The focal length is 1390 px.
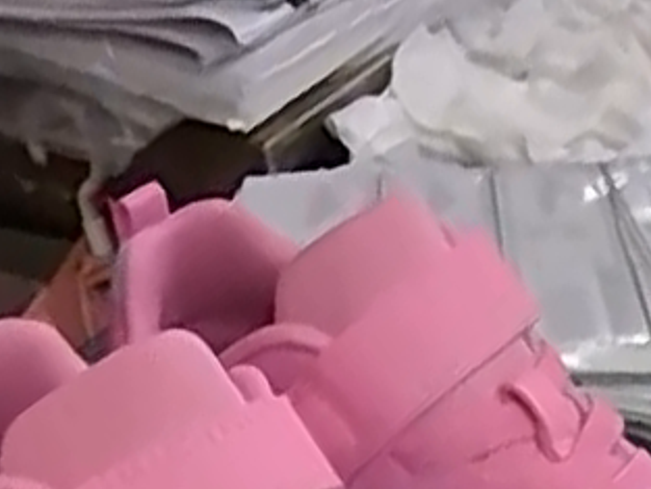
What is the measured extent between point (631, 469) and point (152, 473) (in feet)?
0.337

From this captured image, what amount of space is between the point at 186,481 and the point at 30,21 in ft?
1.241

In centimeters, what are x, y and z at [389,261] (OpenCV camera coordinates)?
(1.4, 0.4, 29.5)

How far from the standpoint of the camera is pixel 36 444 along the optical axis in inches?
9.51

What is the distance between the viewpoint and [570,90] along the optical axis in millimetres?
669

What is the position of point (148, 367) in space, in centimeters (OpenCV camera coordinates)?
(-3.2, 2.2, 25.4)

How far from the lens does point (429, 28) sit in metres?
0.711

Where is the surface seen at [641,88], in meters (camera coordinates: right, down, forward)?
(0.153, -0.075, 0.664)

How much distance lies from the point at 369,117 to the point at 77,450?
409mm

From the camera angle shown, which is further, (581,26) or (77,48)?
(581,26)

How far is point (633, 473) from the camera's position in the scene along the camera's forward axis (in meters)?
0.285

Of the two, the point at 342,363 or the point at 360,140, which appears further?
the point at 360,140

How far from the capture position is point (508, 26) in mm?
743

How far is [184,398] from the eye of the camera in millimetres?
252

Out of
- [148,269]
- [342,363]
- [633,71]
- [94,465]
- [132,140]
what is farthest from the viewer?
[633,71]

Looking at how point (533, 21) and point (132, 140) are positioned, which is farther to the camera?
point (533, 21)

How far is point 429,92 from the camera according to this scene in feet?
2.176

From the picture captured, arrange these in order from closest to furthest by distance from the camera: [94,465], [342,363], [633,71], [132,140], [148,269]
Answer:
[94,465] → [342,363] → [148,269] → [132,140] → [633,71]

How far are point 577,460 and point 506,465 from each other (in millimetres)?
15

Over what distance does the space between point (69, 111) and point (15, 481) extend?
0.385 meters

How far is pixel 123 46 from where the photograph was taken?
0.563m

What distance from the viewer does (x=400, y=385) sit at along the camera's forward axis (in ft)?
0.920
